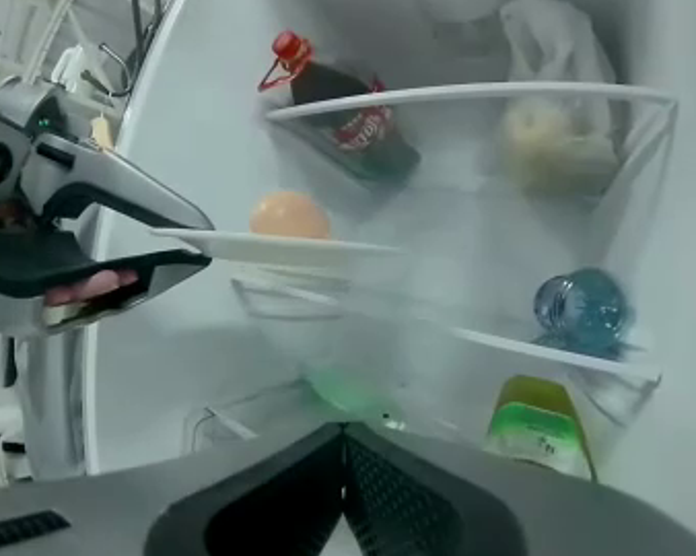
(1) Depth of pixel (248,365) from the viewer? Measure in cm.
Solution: about 40.8 cm
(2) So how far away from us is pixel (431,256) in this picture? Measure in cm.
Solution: about 53.0 cm
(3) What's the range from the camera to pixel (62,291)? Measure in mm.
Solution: about 106 mm
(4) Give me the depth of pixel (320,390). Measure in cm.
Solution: about 47.3 cm
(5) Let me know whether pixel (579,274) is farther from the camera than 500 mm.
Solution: nope
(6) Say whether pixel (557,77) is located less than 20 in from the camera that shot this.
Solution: yep
